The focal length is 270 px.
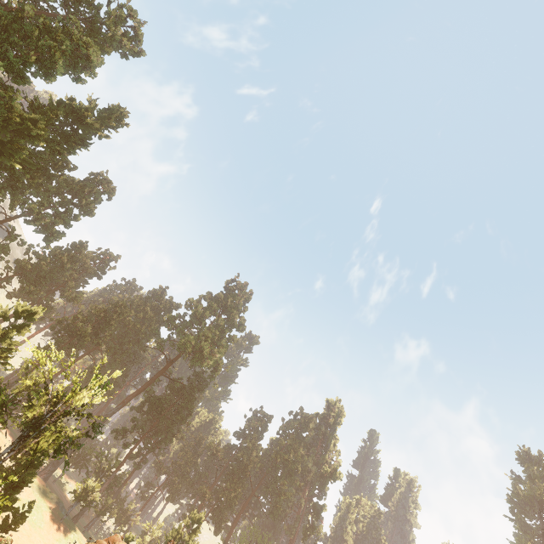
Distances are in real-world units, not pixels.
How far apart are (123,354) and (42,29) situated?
52.5 m

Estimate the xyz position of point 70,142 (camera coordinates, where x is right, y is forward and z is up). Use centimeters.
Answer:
(-2654, 3591, 1711)

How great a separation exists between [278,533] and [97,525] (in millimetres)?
40576

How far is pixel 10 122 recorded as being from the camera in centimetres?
2989

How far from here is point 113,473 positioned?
4694cm

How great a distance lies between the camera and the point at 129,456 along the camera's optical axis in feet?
174

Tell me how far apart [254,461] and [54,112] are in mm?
75598

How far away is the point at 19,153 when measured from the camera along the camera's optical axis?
100 feet

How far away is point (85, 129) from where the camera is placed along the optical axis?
123 feet

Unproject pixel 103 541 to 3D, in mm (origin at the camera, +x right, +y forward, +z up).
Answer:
(-12687, 20453, -20229)

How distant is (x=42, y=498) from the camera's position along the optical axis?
39000 millimetres

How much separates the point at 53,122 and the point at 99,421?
48.9 meters

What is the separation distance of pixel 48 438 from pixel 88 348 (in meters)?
38.8

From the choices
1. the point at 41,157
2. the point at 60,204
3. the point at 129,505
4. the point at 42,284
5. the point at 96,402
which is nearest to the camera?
the point at 96,402

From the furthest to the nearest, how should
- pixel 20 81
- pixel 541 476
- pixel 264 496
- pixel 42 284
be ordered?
pixel 541 476 > pixel 264 496 > pixel 42 284 > pixel 20 81

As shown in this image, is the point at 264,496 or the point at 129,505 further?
the point at 264,496

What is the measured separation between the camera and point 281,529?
6606 cm

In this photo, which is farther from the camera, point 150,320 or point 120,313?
point 150,320

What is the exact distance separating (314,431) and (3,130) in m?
89.5

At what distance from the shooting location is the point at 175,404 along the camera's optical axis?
63094 mm

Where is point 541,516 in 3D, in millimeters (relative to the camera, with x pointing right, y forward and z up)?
(66329, 67062, -60251)

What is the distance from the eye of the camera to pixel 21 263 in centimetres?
4403
